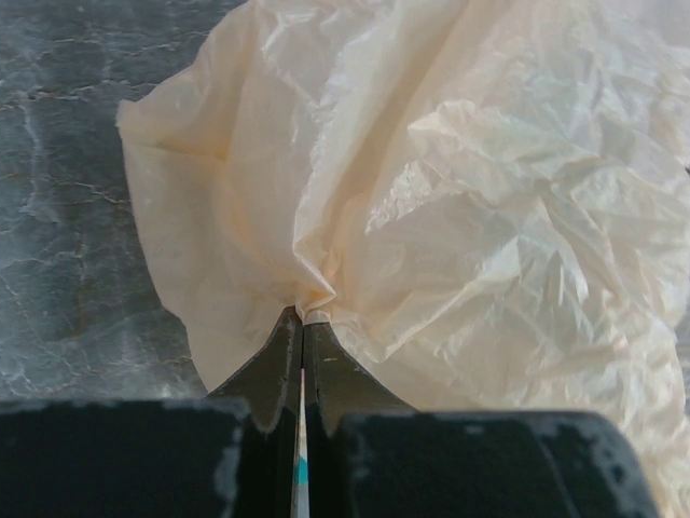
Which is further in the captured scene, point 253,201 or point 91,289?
point 91,289

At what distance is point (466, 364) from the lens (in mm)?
182

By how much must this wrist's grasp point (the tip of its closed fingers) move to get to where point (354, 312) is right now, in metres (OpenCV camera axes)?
(0.016, -0.001, 0.009)

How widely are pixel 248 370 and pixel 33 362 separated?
0.124 meters

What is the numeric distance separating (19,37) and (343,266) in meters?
0.148

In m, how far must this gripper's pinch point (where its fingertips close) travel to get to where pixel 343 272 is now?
0.020

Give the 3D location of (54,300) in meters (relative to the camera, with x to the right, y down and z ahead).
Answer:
(-0.112, 0.016, 0.171)

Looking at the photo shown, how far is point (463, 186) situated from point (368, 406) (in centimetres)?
12.1

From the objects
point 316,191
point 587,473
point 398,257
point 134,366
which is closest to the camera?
point 587,473

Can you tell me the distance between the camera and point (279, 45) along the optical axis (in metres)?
0.141

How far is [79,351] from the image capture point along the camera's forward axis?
0.580 ft

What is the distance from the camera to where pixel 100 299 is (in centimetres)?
18.2

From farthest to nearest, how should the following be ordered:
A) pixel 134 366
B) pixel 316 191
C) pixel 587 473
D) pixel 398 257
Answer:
1. pixel 134 366
2. pixel 398 257
3. pixel 316 191
4. pixel 587 473

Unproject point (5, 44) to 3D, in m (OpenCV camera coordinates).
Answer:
(-0.125, -0.079, 0.161)

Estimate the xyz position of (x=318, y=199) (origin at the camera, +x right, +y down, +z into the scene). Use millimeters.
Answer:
(-8, -18, 142)

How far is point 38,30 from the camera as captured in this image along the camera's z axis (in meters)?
0.168

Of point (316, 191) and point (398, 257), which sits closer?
point (316, 191)

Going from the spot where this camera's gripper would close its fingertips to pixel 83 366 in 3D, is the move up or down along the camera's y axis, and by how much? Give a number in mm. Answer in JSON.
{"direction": "down", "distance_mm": 24}

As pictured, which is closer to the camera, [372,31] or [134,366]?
[372,31]

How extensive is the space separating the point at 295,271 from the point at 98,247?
9.5cm

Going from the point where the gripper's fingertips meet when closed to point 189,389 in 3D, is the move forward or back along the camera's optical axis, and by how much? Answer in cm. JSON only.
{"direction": "forward", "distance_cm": 5.6}

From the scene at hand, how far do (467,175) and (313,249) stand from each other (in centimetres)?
7.2

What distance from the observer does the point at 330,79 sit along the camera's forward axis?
0.140 metres

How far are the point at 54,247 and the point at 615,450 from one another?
0.627 feet

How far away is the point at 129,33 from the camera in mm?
189

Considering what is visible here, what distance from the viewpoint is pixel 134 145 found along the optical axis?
0.562 feet

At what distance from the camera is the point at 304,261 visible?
139 mm
